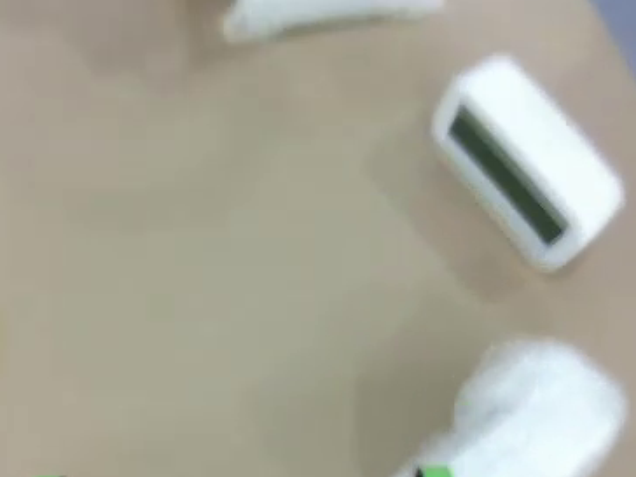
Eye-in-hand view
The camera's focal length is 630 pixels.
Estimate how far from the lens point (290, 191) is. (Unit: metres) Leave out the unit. 0.449
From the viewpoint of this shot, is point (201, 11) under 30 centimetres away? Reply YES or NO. NO.
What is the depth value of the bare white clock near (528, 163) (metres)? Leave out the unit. 0.396
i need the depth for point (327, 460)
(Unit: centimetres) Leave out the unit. 38.4
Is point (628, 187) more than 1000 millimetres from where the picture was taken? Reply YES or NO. NO.
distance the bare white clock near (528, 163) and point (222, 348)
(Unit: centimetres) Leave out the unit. 23.2
